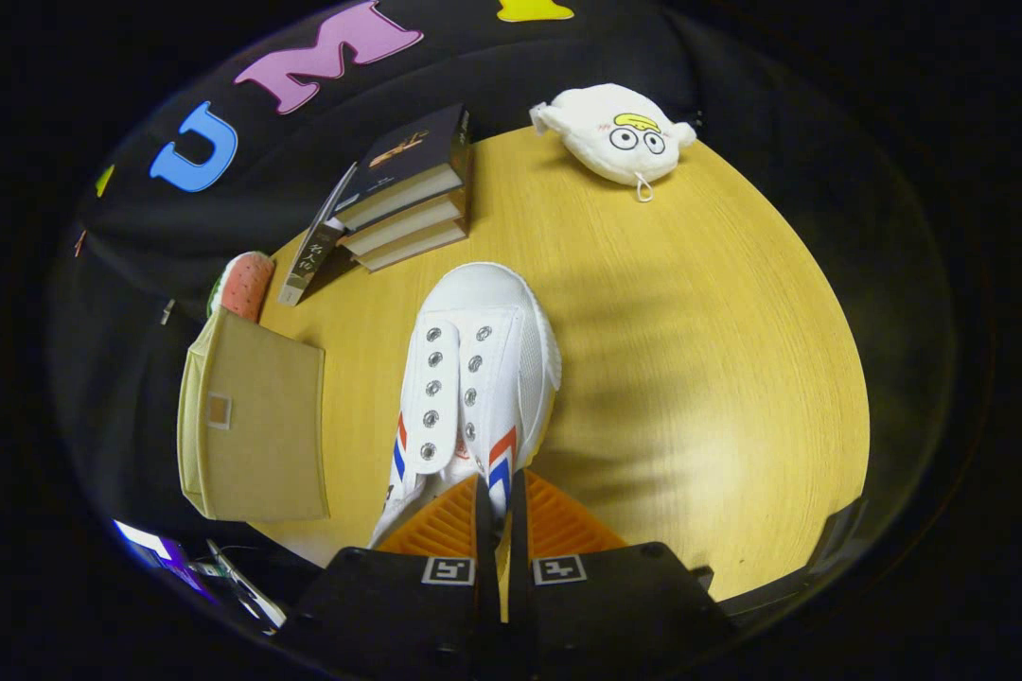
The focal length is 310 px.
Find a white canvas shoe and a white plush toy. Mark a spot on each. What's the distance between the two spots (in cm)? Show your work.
White canvas shoe: at (484, 362), depth ≈ 14.5 cm
White plush toy: at (620, 133), depth ≈ 22.7 cm
Gap in the image plane ≈ 29.7 cm
Depth gap = 22.7 − 14.5 = 8.2 cm
Straight-line distance = √(gap in the image plane² + depth gap²) = √(29.7² + 8.2²) = 30.8 cm
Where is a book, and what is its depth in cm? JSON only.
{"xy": [414, 162], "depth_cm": 27.8}
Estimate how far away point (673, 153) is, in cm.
23.3
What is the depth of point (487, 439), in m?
0.131
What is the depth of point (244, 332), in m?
0.272
